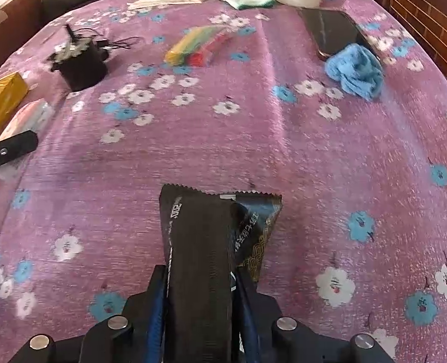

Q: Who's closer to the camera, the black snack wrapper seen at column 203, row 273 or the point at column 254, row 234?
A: the black snack wrapper seen at column 203, row 273
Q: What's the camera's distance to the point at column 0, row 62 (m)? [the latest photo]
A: 1.035 m
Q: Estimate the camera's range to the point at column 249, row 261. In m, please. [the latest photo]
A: 0.127 m
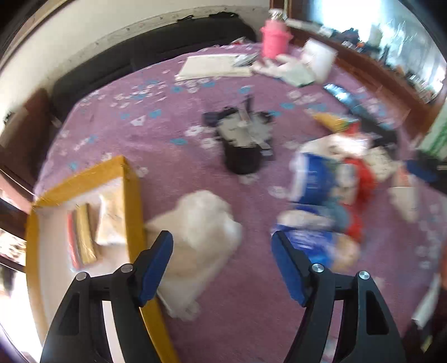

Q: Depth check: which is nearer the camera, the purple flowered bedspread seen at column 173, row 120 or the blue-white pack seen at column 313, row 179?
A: the blue-white pack
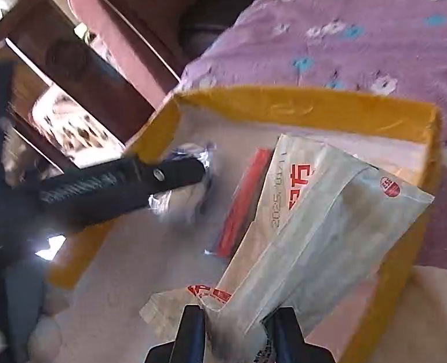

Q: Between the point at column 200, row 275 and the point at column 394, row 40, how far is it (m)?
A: 0.262 m
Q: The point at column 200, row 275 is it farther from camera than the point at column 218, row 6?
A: no
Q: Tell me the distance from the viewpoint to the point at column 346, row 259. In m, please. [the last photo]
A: 0.117 m
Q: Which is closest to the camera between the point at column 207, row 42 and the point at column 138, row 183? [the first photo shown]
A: the point at column 138, row 183
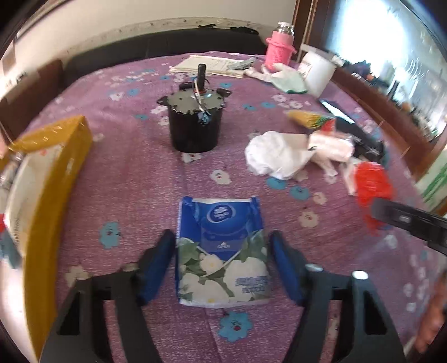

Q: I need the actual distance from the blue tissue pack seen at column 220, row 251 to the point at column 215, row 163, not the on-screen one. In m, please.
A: 0.095 m
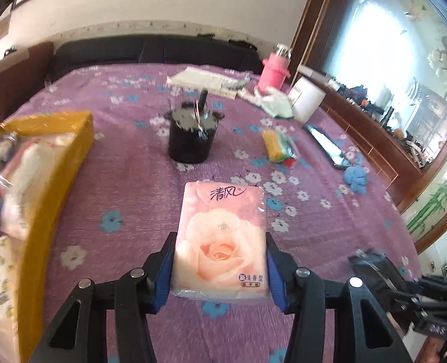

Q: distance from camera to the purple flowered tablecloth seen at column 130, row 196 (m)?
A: 0.171 m
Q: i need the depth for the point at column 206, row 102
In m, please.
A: 0.379 m
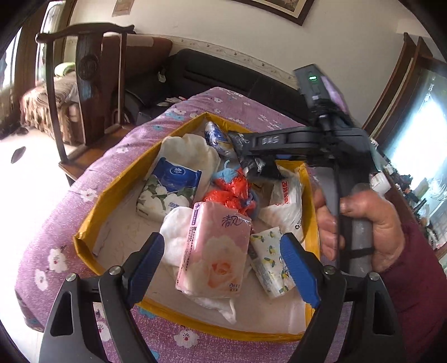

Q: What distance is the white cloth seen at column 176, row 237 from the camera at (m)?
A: 0.133 m
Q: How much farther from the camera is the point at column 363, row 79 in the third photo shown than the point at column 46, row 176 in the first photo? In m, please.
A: 0.056 m
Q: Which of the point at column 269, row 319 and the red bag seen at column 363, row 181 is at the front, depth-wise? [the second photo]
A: the point at column 269, row 319
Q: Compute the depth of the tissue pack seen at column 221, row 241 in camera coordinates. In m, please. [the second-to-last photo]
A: 0.102 m
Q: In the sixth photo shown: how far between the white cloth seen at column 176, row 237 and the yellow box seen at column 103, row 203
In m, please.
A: 0.073 m
